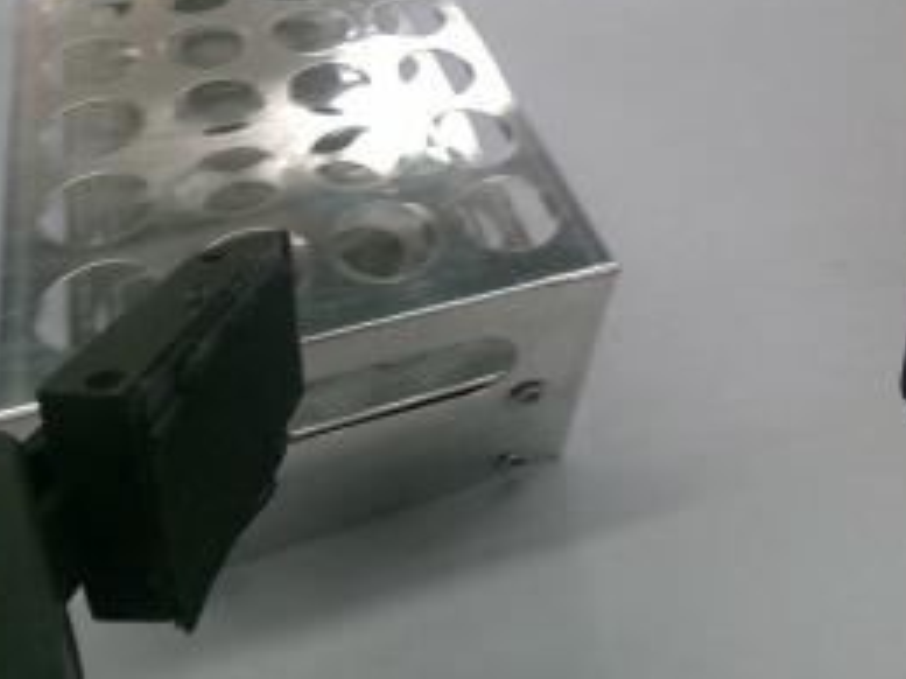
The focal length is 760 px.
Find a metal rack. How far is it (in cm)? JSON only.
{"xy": [292, 103], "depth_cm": 16.0}
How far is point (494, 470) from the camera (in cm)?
18.3
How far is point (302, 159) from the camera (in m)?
0.15
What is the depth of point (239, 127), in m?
0.15
